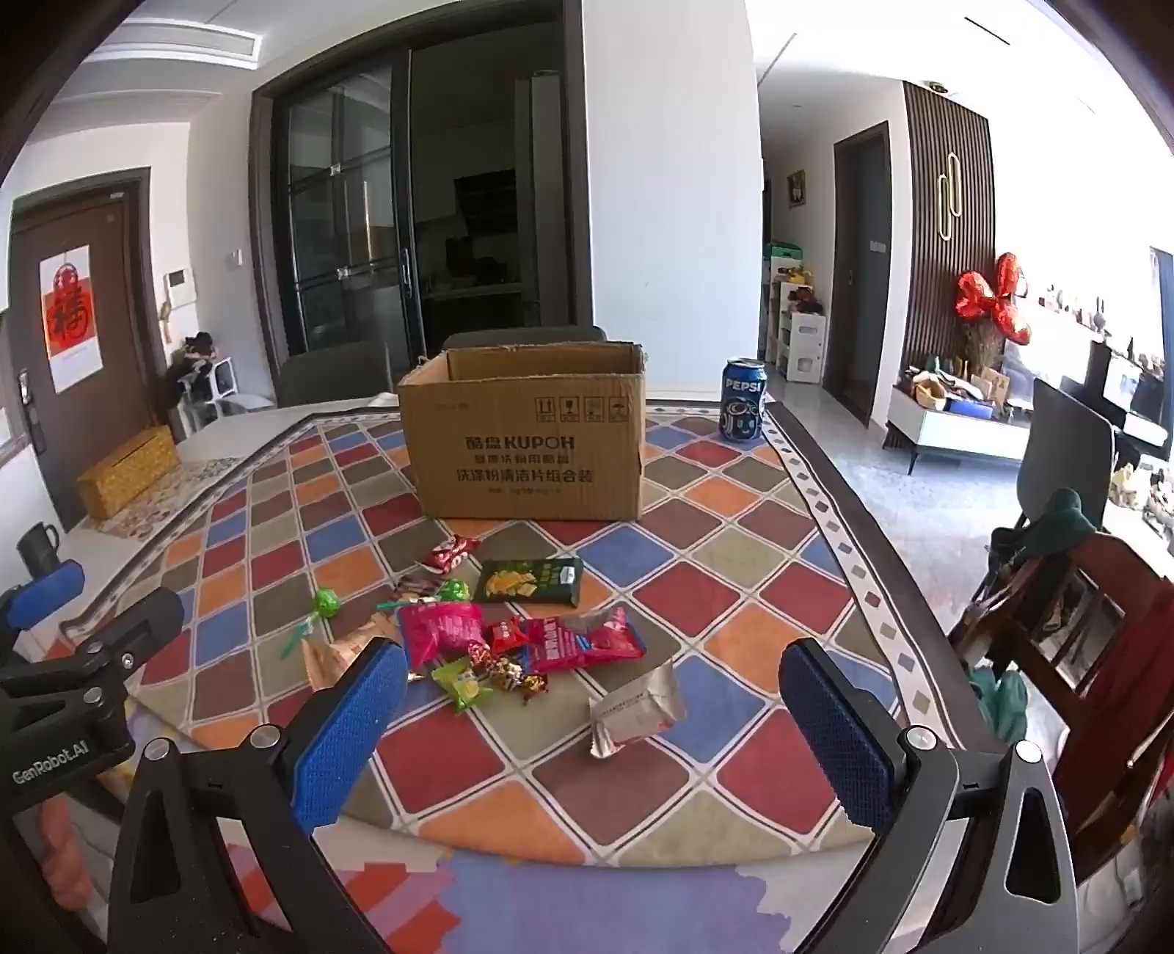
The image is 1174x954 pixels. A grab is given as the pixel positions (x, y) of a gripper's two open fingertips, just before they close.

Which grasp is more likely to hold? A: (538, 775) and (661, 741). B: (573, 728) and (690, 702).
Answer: B

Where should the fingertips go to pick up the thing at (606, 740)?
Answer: [[572, 725], [693, 713]]

